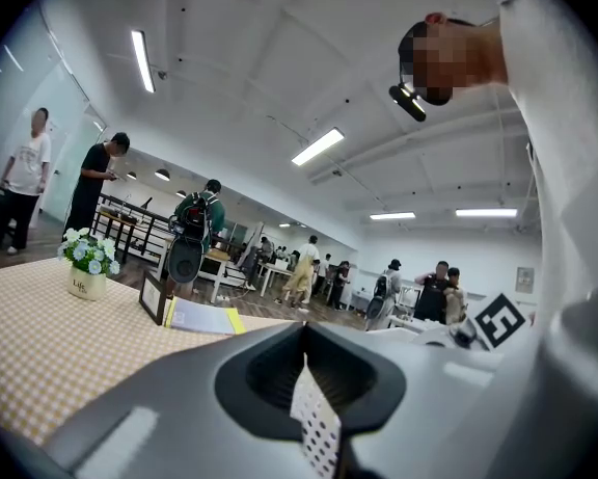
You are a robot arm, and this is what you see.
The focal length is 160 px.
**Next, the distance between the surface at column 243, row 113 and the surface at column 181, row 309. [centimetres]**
It's about 381 cm.

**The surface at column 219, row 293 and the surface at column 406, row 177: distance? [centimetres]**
~446 cm

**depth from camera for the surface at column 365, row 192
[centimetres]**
Roughly 400 cm from the viewpoint.

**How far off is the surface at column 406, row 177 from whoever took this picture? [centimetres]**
Approximately 287 cm.

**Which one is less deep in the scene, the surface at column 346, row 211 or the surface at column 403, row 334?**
The surface at column 403, row 334 is closest.

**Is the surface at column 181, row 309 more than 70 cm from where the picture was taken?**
no

